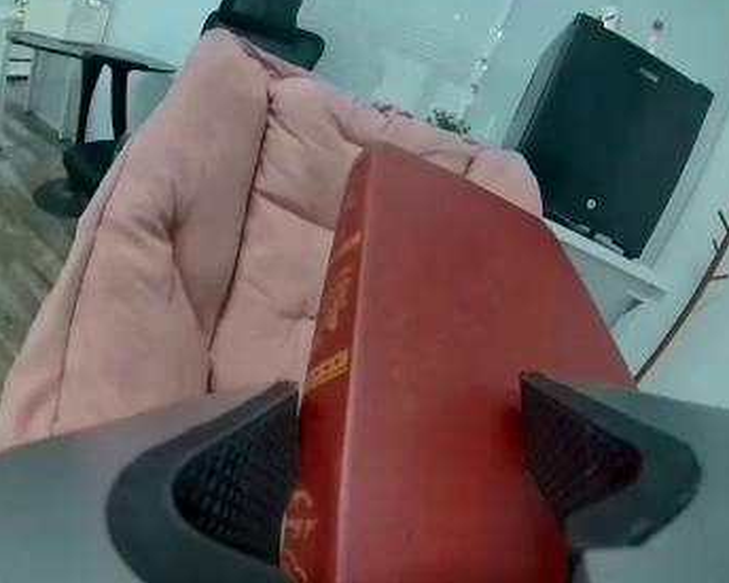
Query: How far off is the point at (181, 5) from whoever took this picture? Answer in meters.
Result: 1.119
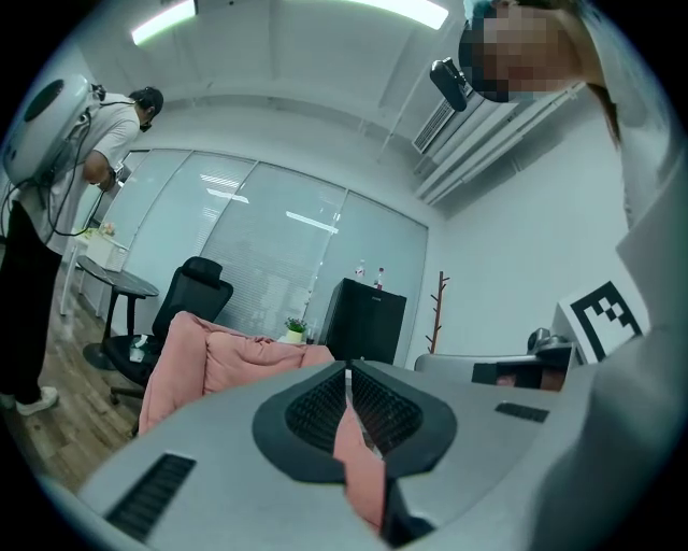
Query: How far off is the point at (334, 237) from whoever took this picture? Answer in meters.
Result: 1.517
